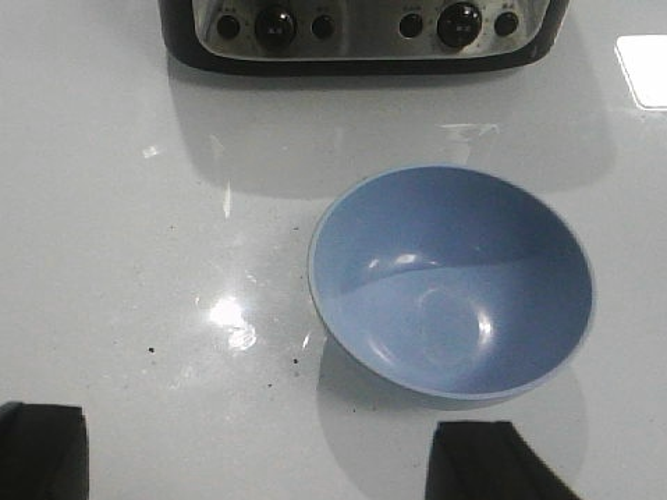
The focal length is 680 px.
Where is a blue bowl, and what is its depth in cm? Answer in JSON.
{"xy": [451, 282], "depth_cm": 38.1}
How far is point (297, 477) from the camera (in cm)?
33.0
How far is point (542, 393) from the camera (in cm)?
35.3
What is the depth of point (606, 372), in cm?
35.8
